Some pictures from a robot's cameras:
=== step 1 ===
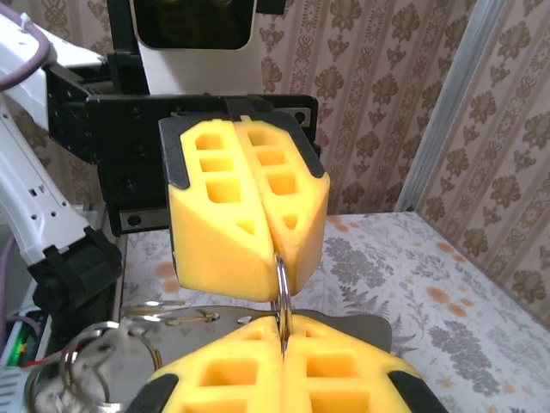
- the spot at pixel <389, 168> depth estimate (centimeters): 88.8
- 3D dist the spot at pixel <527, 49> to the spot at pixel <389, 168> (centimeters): 36.9
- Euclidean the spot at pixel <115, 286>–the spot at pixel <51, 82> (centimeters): 35.9
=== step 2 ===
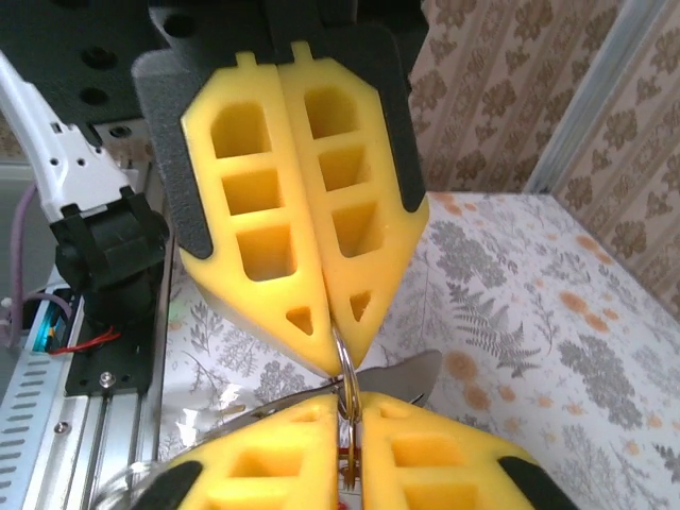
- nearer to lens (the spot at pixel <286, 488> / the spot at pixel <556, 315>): spot at pixel <286, 488>
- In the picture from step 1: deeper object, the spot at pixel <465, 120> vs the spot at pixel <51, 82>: spot at pixel <465, 120>
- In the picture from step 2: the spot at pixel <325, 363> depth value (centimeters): 8.2
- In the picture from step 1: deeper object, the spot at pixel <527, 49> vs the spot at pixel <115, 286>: spot at pixel <527, 49>
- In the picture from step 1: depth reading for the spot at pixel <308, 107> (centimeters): 16.4
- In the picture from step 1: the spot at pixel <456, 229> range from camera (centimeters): 82.4
